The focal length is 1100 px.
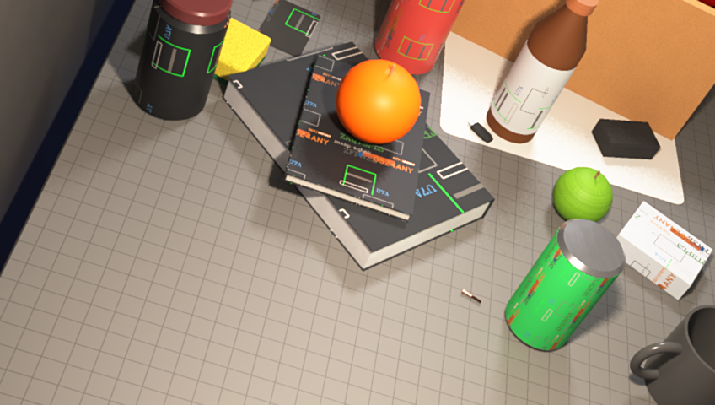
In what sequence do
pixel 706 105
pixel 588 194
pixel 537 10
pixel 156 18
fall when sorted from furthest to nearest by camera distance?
pixel 706 105 > pixel 537 10 > pixel 588 194 > pixel 156 18

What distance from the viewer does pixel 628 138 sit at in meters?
1.25

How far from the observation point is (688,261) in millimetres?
1140

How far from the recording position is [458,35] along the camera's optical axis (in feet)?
4.33

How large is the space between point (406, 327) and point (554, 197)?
25.0 cm

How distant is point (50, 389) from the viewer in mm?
849

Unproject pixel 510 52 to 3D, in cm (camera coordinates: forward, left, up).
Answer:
(131.2, -18.2, 17.8)

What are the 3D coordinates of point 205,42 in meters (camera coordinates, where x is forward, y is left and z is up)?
(1.006, 0.139, 0.146)

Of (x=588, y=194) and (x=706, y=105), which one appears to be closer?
(x=588, y=194)

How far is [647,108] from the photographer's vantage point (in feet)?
4.26

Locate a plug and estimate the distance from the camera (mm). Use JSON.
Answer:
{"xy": [481, 132], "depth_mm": 1204}

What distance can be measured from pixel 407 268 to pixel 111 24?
0.48 metres

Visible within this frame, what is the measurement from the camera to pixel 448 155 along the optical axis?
1.13 meters

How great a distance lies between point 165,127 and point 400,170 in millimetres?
232

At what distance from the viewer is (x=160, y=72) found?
1030 mm

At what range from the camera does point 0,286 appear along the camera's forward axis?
0.90 m

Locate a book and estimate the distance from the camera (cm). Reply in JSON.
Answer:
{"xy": [350, 157], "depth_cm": 106.3}

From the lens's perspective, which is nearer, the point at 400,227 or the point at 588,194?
the point at 400,227

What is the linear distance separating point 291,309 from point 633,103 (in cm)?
54.7
